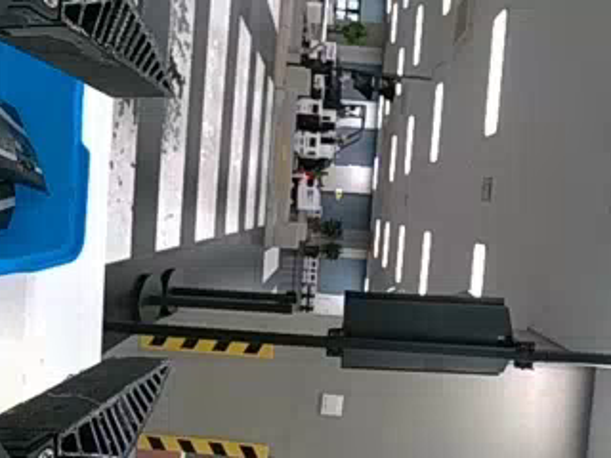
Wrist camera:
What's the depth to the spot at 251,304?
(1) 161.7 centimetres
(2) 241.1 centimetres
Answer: 2
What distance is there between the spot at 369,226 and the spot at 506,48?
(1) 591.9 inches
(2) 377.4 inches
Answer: 2
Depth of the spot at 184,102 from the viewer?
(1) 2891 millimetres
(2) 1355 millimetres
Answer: 1
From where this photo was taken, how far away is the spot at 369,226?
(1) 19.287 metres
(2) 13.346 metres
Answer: 2
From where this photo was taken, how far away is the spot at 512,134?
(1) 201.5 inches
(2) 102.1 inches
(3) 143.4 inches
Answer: 3
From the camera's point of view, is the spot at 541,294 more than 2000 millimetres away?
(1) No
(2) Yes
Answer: 2
